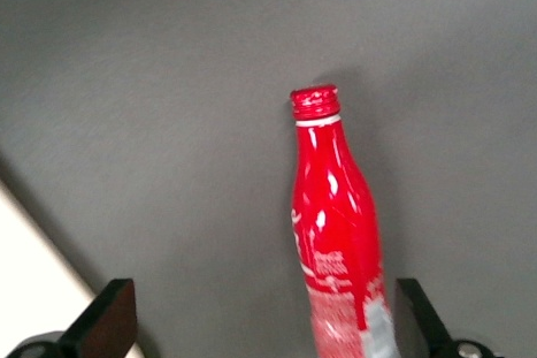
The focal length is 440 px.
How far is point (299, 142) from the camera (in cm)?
25.8
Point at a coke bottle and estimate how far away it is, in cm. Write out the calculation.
Location: (332, 214)
Endpoints: (295, 243), (377, 229)
Span in the image = √((377 - 295)² + (243 - 229)²) = 83 px
Physical span ≈ 4.8 cm
Depth = focal length × physical span / span in the image = 440 × 4.8 / 83 = 25.4 cm
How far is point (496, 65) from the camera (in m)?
0.275
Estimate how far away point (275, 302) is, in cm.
30.9
